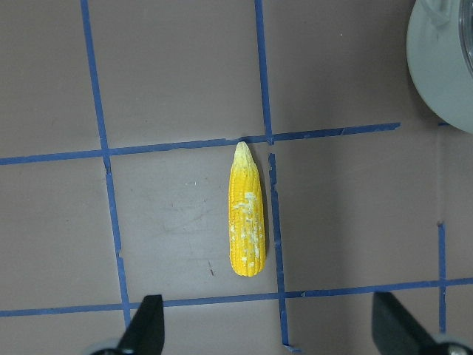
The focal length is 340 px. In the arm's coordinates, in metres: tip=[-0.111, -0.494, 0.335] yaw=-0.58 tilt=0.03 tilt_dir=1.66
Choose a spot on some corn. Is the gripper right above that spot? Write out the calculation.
Corn: at (245, 199)
Spot straight below the gripper: (254, 203)
Error right in the image ~ -0.011 m
Error up in the image ~ 0.006 m
Image right, in the arm's axes = (cos(yaw), sin(yaw)) = (cos(-0.58), sin(-0.58)) = (0.836, -0.548)
Image up, in the arm's axes = (-sin(yaw), cos(yaw)) = (0.548, 0.836)
Move = error right * image right + error up * image up = -0.011 * (0.836, -0.548) + 0.006 * (0.548, 0.836) = (-0.006, 0.011) m
Target = tip + move = (-0.111, -0.494) + (-0.006, 0.011) = (-0.117, -0.483) m
Distance to move = sqrt((-0.006)**2 + 0.011**2) = 0.013 m
Lined up (within 0.02 m)? 0.013 < 0.02, so yes
